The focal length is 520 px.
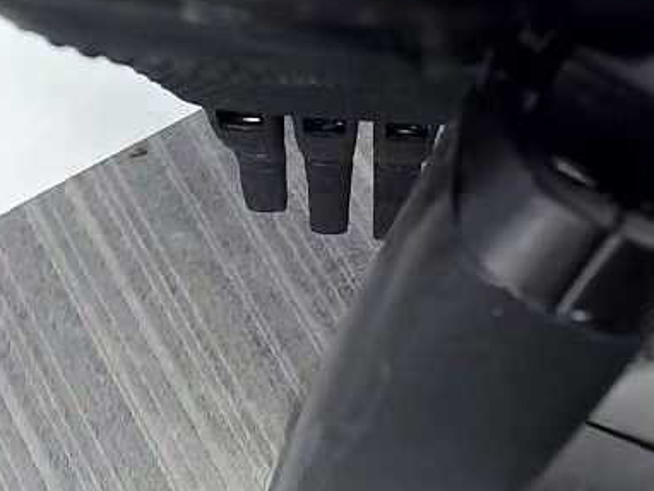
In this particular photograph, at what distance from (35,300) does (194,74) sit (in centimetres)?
70.3

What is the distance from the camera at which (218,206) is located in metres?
0.68

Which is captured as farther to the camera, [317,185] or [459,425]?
[317,185]

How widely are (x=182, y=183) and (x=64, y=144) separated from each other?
136mm

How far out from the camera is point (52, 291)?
2.246 ft

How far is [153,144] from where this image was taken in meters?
0.71

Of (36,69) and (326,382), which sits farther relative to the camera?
(36,69)

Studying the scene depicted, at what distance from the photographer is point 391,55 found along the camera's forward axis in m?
0.06

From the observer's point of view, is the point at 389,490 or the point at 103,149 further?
the point at 103,149

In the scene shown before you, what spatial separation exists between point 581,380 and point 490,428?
0.01 meters

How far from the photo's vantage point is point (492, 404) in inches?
2.46

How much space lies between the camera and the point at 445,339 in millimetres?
60

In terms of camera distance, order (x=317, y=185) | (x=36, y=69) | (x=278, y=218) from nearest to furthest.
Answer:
(x=317, y=185) → (x=36, y=69) → (x=278, y=218)

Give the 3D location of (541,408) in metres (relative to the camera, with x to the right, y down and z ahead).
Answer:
(0.025, 0.019, 0.059)

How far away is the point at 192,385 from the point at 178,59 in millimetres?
628

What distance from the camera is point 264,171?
13.9 cm

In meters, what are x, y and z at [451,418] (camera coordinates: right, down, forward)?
(0.017, 0.024, 0.070)

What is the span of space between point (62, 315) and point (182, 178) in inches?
8.58

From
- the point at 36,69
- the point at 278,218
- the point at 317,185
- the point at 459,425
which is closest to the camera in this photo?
the point at 459,425

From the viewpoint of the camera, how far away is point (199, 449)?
2.081 ft

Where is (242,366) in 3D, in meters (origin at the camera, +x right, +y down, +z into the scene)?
(-0.100, 0.147, 0.646)

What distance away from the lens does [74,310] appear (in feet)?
2.22

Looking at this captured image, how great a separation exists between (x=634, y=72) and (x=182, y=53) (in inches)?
1.97
